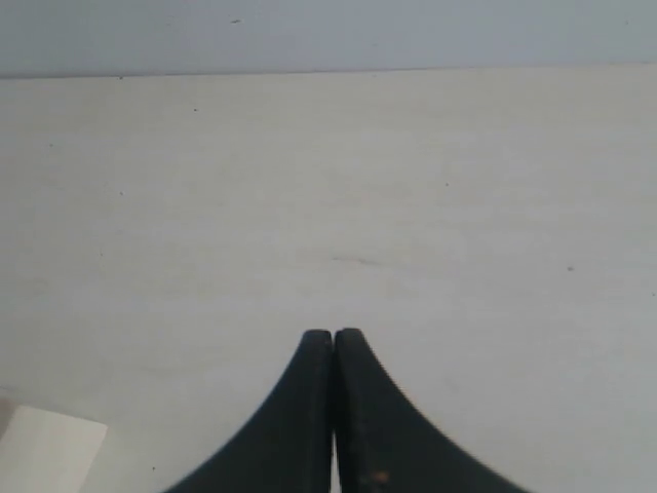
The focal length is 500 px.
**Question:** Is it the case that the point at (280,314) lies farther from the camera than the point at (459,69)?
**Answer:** No.

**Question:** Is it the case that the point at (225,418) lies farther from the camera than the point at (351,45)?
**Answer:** No.

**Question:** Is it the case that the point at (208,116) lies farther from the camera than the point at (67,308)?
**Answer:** Yes.

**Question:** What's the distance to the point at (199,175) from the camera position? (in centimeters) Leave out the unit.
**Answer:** 32.4

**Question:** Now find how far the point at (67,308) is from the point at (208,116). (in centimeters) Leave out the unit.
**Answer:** 14.9

